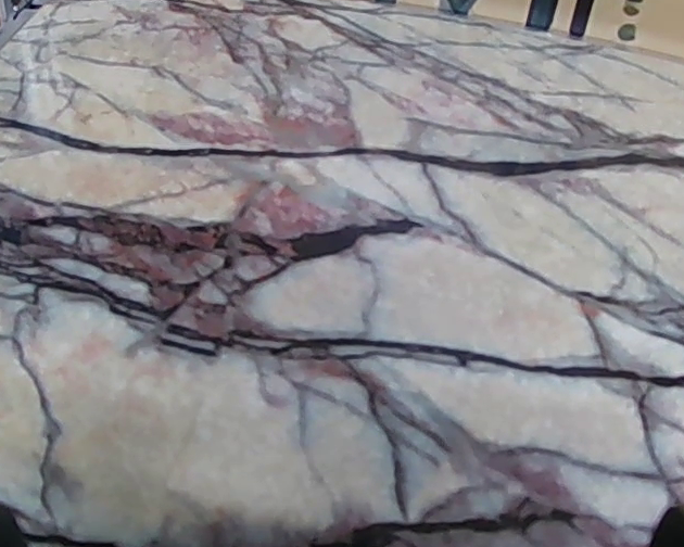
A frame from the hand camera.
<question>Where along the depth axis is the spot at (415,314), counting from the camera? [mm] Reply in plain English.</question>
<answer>The camera sees the spot at (415,314) at a depth of 246 mm.</answer>
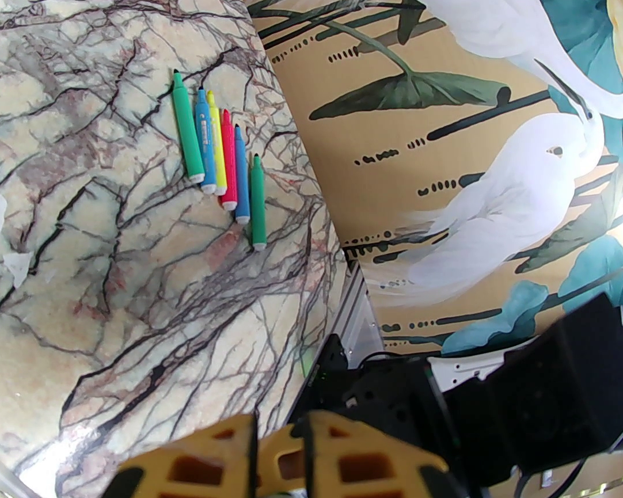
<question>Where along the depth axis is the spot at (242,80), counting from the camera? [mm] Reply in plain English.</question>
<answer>The camera sees the spot at (242,80) at a depth of 478 mm.</answer>
